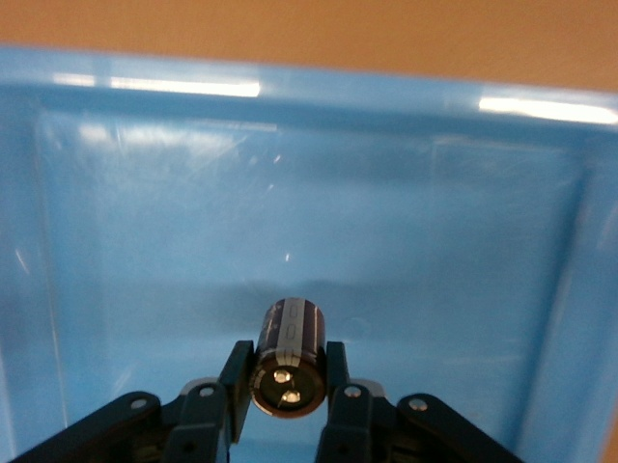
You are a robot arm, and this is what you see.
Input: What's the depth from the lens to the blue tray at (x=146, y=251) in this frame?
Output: 19.9 centimetres
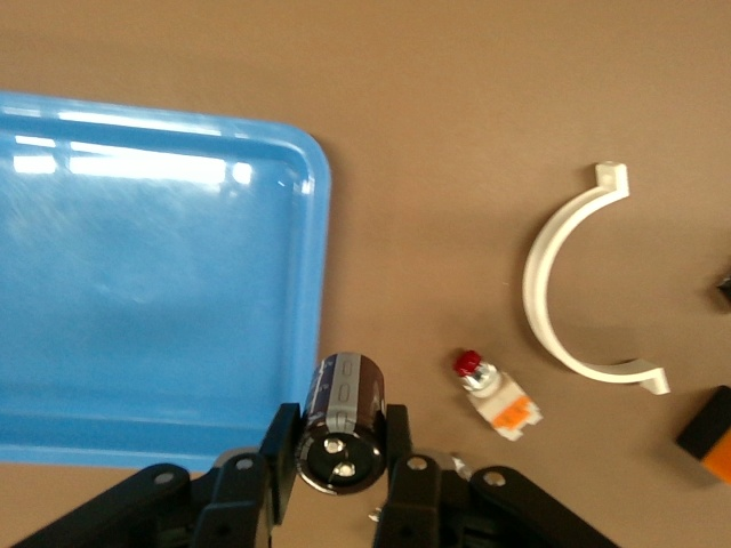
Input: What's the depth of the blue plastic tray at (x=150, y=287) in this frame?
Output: 34.1 centimetres
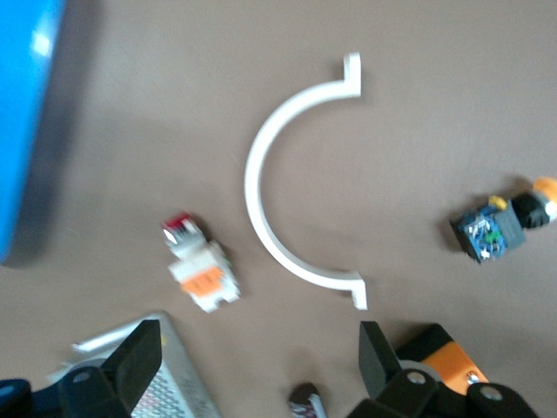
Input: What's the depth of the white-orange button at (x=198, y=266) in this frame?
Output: 27.0 centimetres
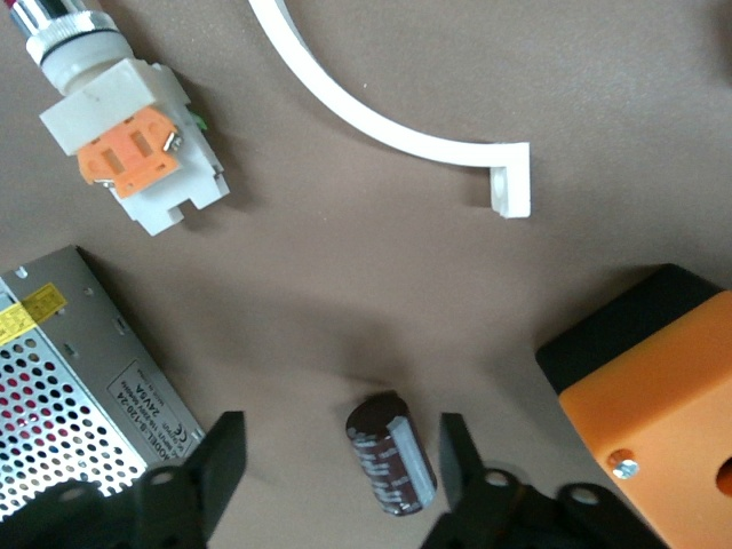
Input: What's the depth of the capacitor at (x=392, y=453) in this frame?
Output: 17.9 centimetres
